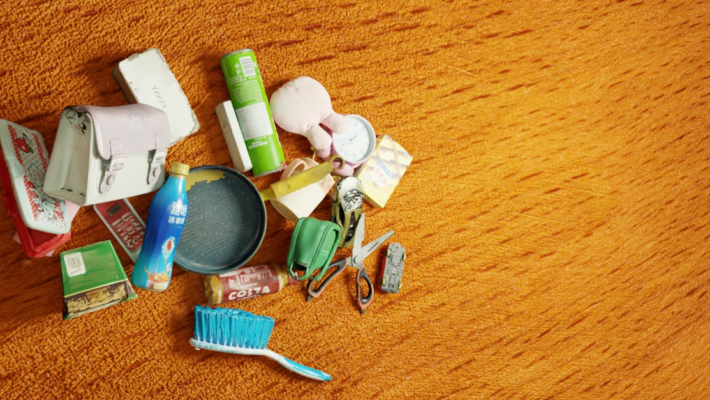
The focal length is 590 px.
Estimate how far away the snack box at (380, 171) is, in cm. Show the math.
Edge pixels: (401, 146), (364, 198)
True size across the view ≈ 13.6 cm
Apparent size = √((401 − 364)² + (198 − 146)²) = 64 px
Distance = focal length × true size ÷ apparent size = 590 × 13.6 ÷ 64 = 125.4 cm
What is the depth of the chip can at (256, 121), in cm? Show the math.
Edge pixels: (235, 51), (271, 173)
True size across the view ≈ 24.1 cm
Apparent size = √((271 − 235)² + (173 − 51)²) = 127 px
Distance = focal length × true size ÷ apparent size = 590 × 24.1 ÷ 127 = 112.0 cm
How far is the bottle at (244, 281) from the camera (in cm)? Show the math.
Edge pixels: (203, 291), (287, 274)
True size across the view ≈ 16.0 cm
Apparent size = √((287 − 203)² + (291 − 274)²) = 86 px
Distance = focal length × true size ÷ apparent size = 590 × 16.0 ÷ 86 = 109.8 cm
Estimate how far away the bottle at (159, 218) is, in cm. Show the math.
Edge pixels: (181, 163), (147, 290)
True size across the view ≈ 22.2 cm
Apparent size = √((181 − 147)² + (290 − 163)²) = 131 px
Distance = focal length × true size ÷ apparent size = 590 × 22.2 ÷ 131 = 100.0 cm
